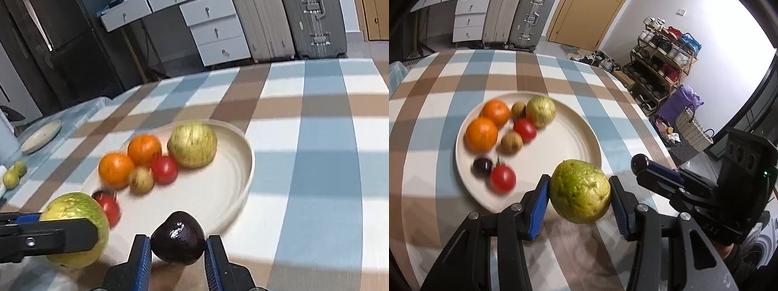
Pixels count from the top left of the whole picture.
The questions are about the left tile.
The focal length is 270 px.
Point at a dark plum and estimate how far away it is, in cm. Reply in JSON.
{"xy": [178, 238], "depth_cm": 11.7}
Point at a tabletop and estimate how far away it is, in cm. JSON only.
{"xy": [360, 226], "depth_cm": 16.7}
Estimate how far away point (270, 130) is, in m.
0.301
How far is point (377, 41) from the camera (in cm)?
148.0
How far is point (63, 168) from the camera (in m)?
0.445
